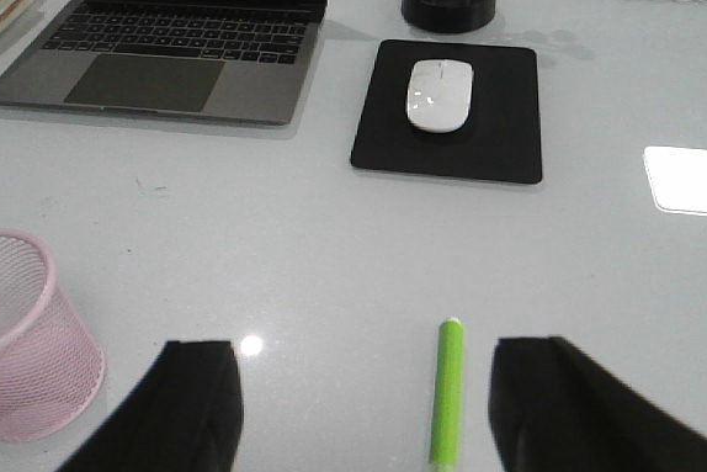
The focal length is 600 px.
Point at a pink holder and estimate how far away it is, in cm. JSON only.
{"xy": [32, 365], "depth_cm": 32.6}
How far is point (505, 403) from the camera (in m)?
0.10
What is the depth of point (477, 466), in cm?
34.9
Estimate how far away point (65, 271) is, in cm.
45.2
